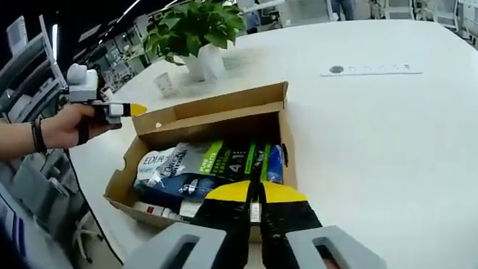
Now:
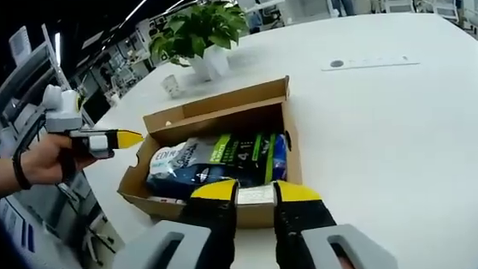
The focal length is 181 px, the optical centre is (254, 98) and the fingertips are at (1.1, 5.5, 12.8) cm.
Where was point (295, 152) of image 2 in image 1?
[291, 167]
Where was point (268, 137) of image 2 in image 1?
[263, 147]
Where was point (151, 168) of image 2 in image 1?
[139, 173]
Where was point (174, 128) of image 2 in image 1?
[164, 131]
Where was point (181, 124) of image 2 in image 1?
[171, 128]
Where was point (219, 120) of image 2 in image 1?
[212, 125]
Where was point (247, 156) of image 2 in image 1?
[239, 167]
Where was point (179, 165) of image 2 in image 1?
[167, 174]
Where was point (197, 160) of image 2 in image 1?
[185, 169]
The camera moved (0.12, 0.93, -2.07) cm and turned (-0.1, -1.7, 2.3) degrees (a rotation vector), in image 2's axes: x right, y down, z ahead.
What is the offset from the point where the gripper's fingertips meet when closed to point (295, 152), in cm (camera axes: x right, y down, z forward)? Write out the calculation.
Same point in image 1: (291, 167)
Lens distortion: too large to triangulate
Estimated depth ≈ 23.4 cm
Right of the camera ≈ 5.5 cm
Down from the camera ≈ 7.4 cm
Offset = (right, down, depth) - fingertips = (5.5, 7.4, 23.4) - (1.1, 5.5, 12.8) = (4.4, 1.9, 10.6) cm
If I closed now, would that point be between the fingertips? no
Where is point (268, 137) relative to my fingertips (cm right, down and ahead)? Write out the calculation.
Same point in image 1: (263, 147)
Lens distortion: small
Corrected for the turn = (263, 147) rotated by (0.1, 1.7, -2.3) degrees = (270, 146)
Parallax in y = 146 - 137 = 9 px, too small to triangulate
Estimated depth ≈ 27.1 cm
Right of the camera ≈ 2.2 cm
Down from the camera ≈ 6.0 cm
Offset = (right, down, depth) - fingertips = (2.2, 6.0, 27.1) - (1.1, 5.5, 12.8) = (1.1, 0.5, 14.3) cm
If I closed now, would that point be between the fingertips? no
